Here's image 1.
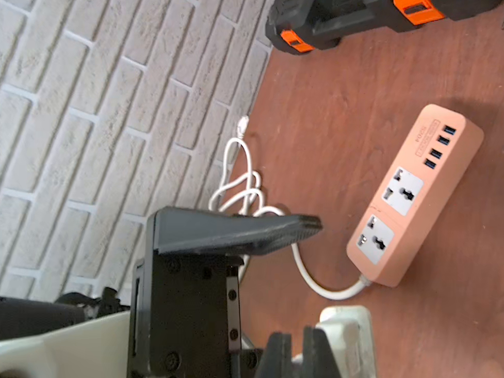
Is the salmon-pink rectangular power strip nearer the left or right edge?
right
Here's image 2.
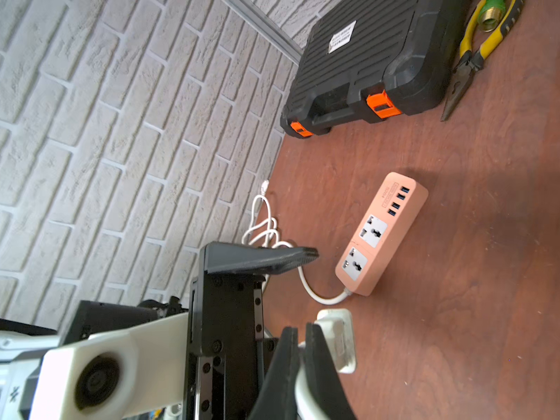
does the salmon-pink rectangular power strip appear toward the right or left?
right
